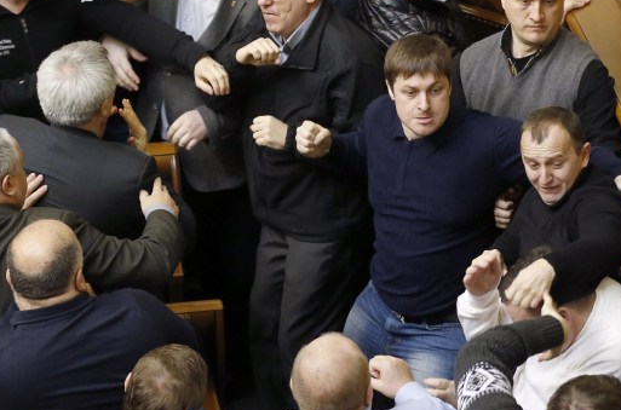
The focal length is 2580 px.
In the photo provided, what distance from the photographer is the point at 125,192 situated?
6751 mm

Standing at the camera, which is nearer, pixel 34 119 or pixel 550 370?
pixel 550 370

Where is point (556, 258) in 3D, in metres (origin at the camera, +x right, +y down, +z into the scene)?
(0.53, 0.11, 5.57)

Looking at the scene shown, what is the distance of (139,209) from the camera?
22.4 ft

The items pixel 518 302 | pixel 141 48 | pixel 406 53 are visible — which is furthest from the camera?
pixel 141 48

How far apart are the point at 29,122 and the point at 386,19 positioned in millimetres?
1259

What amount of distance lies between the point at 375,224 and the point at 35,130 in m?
1.00

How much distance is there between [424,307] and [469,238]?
231mm

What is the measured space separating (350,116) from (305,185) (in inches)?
10.1

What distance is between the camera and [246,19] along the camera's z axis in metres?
8.07

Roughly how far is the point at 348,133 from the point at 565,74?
0.85 meters

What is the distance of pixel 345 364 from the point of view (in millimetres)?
5092

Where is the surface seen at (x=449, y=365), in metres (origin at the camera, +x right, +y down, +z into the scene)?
(0.37, 0.43, 6.83)

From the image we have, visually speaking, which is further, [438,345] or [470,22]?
[470,22]

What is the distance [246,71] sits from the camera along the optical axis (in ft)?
25.0

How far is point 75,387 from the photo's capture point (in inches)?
225

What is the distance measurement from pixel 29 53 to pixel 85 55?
114 cm

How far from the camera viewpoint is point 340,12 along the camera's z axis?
26.3ft

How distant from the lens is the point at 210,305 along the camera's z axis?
6.81m

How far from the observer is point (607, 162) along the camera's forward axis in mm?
6359

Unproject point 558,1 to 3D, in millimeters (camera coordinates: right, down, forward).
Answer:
(645, -528, 6716)

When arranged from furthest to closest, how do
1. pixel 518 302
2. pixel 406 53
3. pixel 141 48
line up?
1. pixel 141 48
2. pixel 406 53
3. pixel 518 302

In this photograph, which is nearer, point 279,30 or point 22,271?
point 22,271
